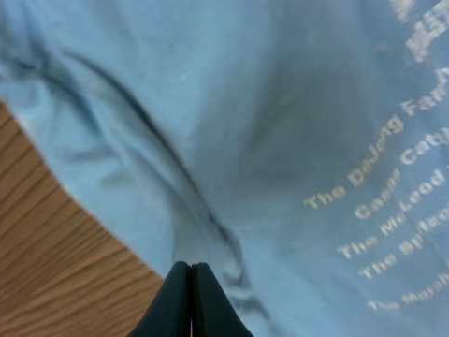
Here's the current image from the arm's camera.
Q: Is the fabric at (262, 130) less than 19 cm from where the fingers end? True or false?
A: true
